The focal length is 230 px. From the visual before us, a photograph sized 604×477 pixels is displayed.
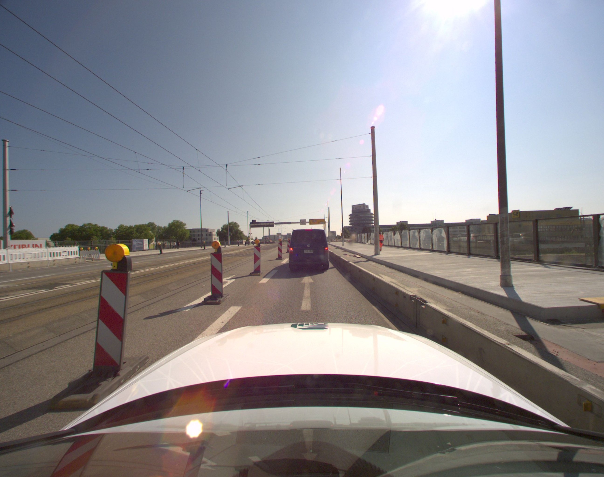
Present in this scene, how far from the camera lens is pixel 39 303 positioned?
5082mm

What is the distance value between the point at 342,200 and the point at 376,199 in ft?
60.1

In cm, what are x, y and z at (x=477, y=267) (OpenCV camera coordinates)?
(682, 118, 902)

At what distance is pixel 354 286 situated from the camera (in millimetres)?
7076

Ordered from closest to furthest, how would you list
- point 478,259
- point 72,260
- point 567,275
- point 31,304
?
point 31,304, point 567,275, point 478,259, point 72,260

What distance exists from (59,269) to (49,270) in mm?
775

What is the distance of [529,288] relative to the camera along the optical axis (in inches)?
218

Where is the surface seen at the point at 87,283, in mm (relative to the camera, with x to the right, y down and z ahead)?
(-7100, 1494, 7320)

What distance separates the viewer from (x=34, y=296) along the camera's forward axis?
5.76 meters

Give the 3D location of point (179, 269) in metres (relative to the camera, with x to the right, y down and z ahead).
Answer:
(-5.93, 1.48, 10.56)

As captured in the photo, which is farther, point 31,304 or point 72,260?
point 72,260

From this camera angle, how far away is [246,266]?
41.0ft

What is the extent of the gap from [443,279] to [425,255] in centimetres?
777

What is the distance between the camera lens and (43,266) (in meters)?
16.5

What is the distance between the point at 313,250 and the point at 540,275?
7562 mm

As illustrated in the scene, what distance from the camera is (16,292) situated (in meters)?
6.27

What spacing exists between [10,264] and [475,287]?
83.2 feet

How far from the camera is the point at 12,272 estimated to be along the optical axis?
566 inches

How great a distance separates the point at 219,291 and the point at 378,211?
14.2 metres

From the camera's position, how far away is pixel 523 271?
757 centimetres

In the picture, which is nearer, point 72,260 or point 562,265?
point 562,265

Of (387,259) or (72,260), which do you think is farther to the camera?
(72,260)

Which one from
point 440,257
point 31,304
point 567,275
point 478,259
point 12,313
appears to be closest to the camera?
point 12,313
